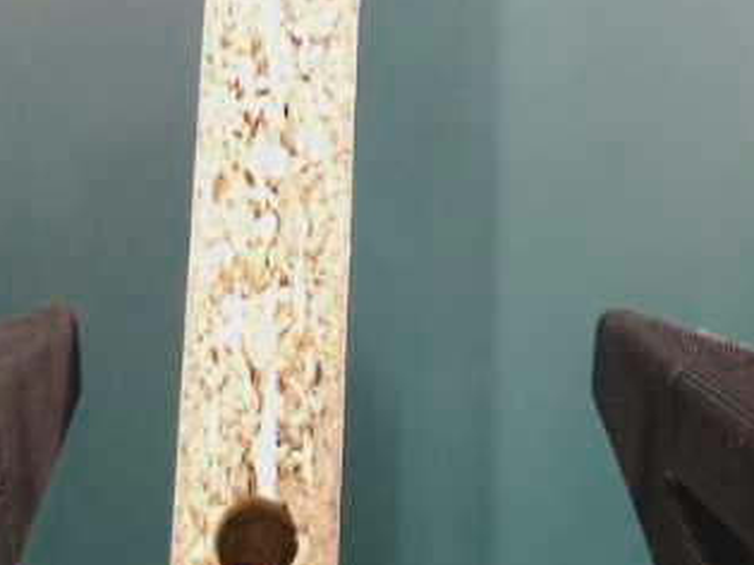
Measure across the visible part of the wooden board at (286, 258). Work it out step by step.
Physical span ≈ 1.5 cm
Edge pixels: (190, 256), (351, 261)
Span in pixels = sqrt((351 - 190)^2 + (261 - 256)^2) = 161 px
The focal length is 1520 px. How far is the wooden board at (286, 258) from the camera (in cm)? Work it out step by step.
Distance = focal length * physical span / span in pixels = 1520 * 1.5 / 161 = 14.2 cm
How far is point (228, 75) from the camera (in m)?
0.143
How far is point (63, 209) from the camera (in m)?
0.193
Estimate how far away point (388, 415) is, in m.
0.188
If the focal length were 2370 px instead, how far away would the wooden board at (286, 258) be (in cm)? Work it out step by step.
Distance = focal length * physical span / span in pixels = 2370 * 1.5 / 161 = 22.1 cm
